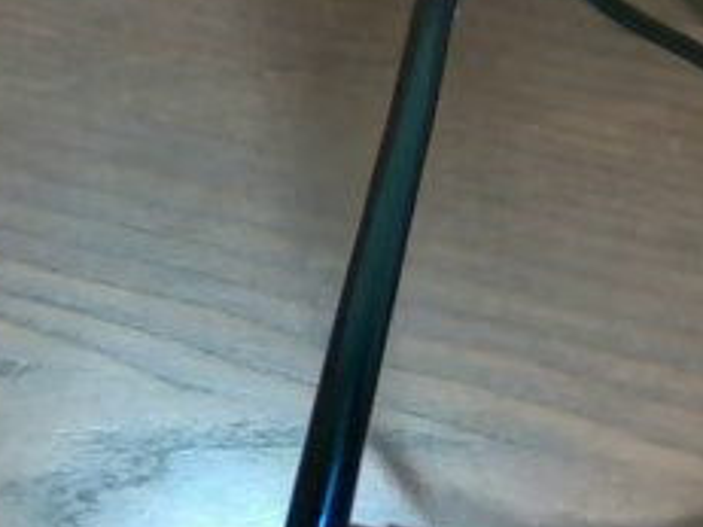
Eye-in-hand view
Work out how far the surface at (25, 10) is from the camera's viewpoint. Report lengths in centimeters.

22.4 centimeters

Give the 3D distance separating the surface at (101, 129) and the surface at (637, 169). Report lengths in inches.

4.9 inches

